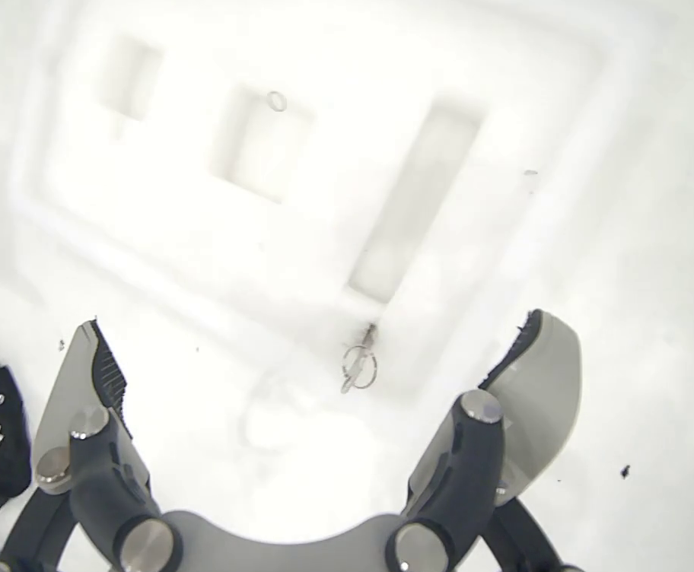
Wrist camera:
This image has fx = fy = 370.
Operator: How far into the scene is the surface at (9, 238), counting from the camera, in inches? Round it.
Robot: 11 in
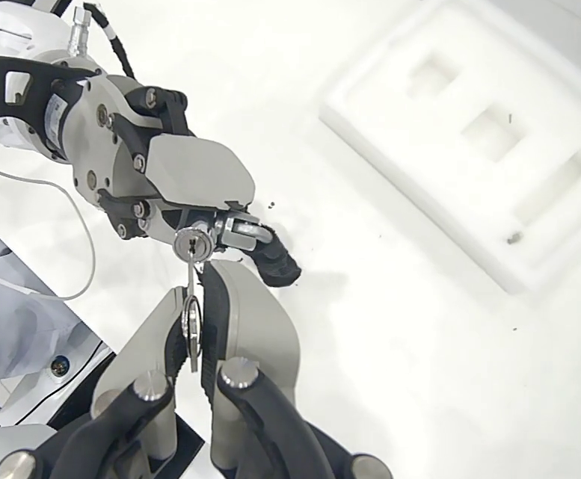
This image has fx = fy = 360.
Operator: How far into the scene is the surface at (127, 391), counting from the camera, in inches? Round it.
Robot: 3 in
